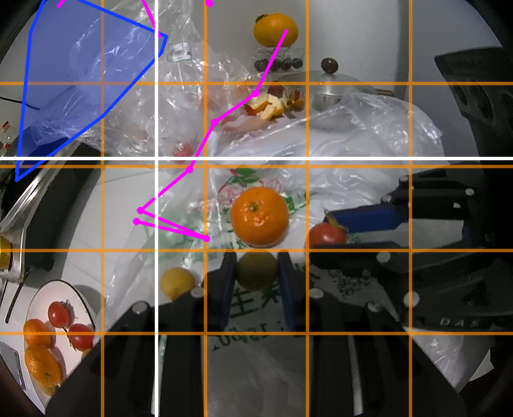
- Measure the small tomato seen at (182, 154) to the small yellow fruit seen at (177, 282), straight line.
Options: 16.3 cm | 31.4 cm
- 16.3 cm
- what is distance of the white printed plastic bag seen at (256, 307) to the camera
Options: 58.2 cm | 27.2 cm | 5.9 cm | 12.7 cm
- 12.7 cm
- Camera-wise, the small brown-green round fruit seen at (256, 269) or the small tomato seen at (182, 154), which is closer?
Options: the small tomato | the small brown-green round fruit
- the small brown-green round fruit
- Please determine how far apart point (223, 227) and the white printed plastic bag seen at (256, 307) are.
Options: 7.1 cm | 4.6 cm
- 7.1 cm
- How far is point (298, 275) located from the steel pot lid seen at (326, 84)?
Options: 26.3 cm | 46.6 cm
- 26.3 cm
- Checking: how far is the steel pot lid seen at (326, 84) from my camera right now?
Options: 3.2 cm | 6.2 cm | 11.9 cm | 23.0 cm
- 23.0 cm
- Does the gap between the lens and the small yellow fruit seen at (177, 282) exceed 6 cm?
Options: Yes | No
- Yes
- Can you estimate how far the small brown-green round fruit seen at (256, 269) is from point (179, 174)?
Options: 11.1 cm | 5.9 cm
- 11.1 cm
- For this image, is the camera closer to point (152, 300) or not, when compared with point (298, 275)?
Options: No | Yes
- No
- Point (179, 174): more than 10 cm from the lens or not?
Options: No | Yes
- Yes
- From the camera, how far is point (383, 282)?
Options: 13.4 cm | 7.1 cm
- 7.1 cm
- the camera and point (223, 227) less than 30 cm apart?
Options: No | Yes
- Yes
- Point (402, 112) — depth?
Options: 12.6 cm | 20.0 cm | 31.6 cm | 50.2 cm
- 12.6 cm
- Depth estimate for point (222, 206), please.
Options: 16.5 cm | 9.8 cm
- 16.5 cm
